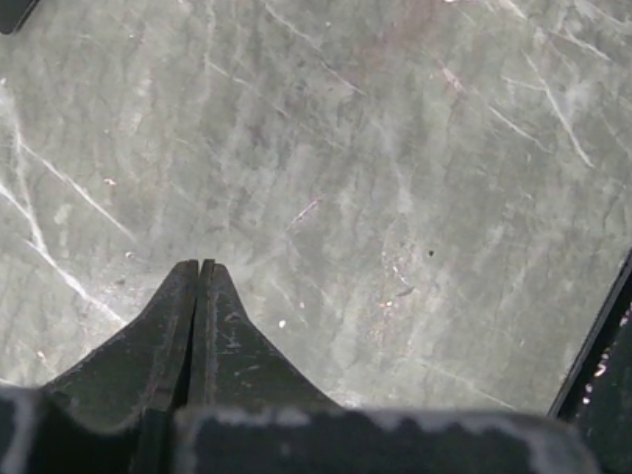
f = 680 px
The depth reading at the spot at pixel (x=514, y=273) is 0.288 meters.
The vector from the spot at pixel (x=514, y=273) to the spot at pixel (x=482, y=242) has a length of 0.019 meters.
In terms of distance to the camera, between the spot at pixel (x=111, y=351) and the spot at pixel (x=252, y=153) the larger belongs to the spot at pixel (x=252, y=153).
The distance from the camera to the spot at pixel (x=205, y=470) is 0.032 meters.
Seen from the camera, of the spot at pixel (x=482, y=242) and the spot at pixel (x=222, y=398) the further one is the spot at pixel (x=482, y=242).
